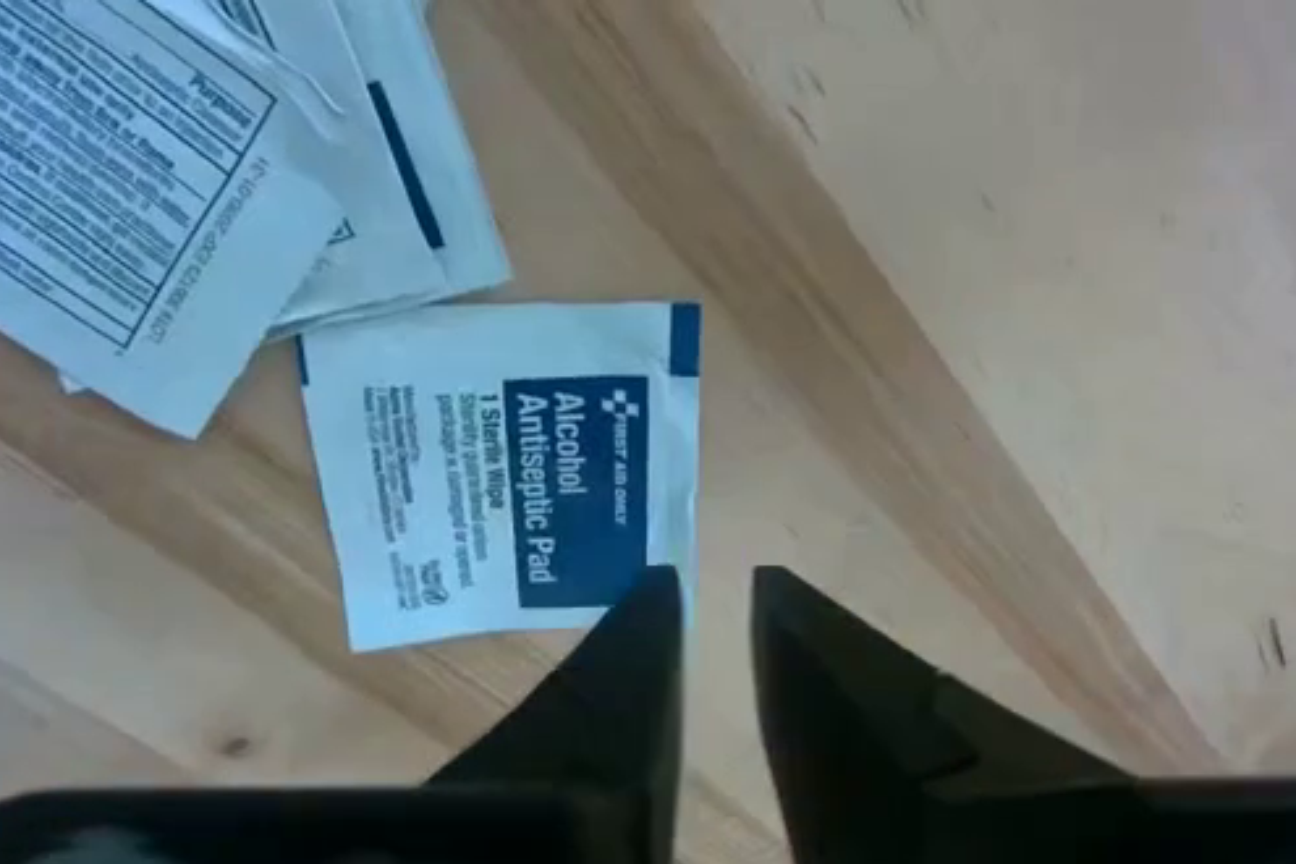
Could you tell me the width of the packet @ [504, 414]? 51 millimeters.
